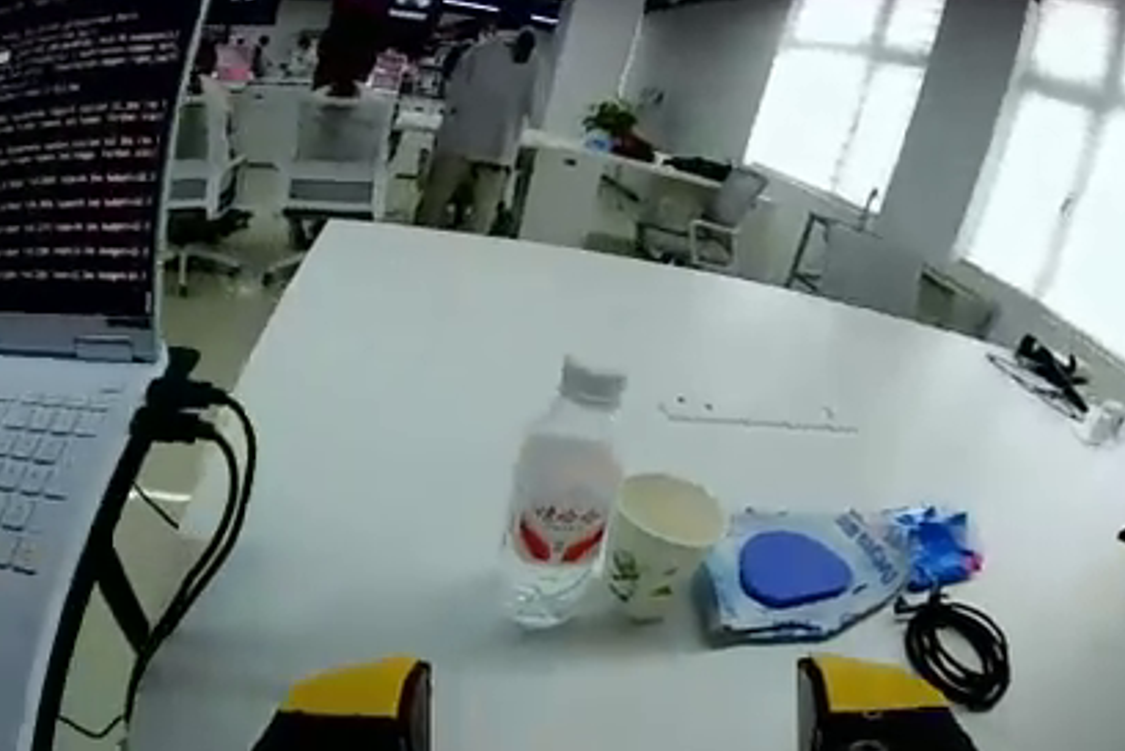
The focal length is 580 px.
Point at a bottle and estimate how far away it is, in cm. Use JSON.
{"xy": [570, 471], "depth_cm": 29.2}
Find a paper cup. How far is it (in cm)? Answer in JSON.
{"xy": [667, 524], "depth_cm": 35.3}
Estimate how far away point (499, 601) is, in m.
0.360
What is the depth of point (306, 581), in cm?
32.4
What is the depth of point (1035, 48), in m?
2.064
